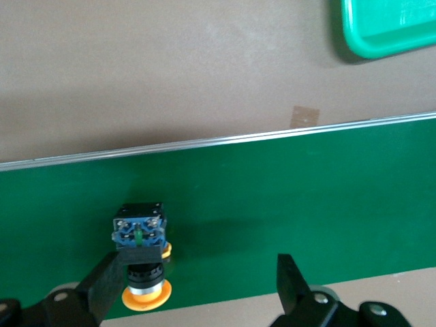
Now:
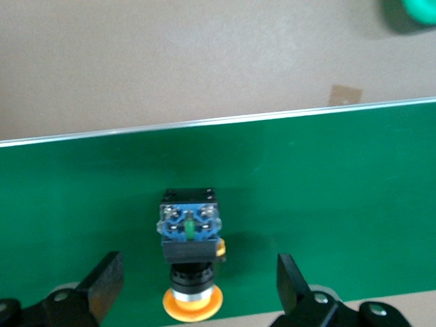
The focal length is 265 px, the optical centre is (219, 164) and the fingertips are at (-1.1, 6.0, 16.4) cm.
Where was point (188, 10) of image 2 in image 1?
[168, 47]
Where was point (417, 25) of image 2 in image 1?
[360, 58]
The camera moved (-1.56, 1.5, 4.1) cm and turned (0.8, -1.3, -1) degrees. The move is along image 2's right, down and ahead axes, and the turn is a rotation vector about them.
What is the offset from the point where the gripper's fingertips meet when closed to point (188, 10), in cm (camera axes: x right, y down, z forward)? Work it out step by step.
Same point in image 1: (168, 47)
Lens distortion: small
Without the rotation = (168, 47) rotated by (-0.8, 1.3, 1) degrees = (176, 51)
Shift in y = 51 - 10 = 41 px
Pixels from centre = 51 - 164 = -113 px
Depth = (focal length * move down - pixels from centre * move ahead) / shift = (265 * 1.5 - (-113) * 4.1) / 41 = (397.5 - (-463.3)) / 41 = 860.8 / 41 = 21.0 cm
Right of the camera ≈ -2.5 cm
Down from the camera ≈ -12.4 cm
From the fingertips = (right, down, depth) - fingertips = (-2.5, -12.4, 21.0) - (-1.1, 6.0, 16.4) = (-1.4, -18.4, 4.6) cm
If I closed now, would that point be between the fingertips? no
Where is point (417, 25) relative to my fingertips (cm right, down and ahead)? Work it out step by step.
Same point in image 1: (360, 58)
Lens distortion: small
Without the rotation = (360, 58) rotated by (-0.8, 1.3, 1) degrees = (369, 64)
Shift in x = 369 - 417 = -48 px
Pixels from centre = 369 - 219 = 150 px
Depth = (focal length * move right - pixels from centre * move ahead) / shift = (265 * (-1.56) - 150 * 4.1) / (-48) = (-413.4 - 615) / (-48) = -1028.4 / (-48) = 21.4 cm
Right of the camera ≈ 16.2 cm
Down from the camera ≈ -11.3 cm
From the fingertips = (right, down, depth) - fingertips = (16.2, -11.3, 21.4) - (-1.1, 6.0, 16.4) = (17.3, -17.3, 5.0) cm
If I closed now, would that point be between the fingertips? no
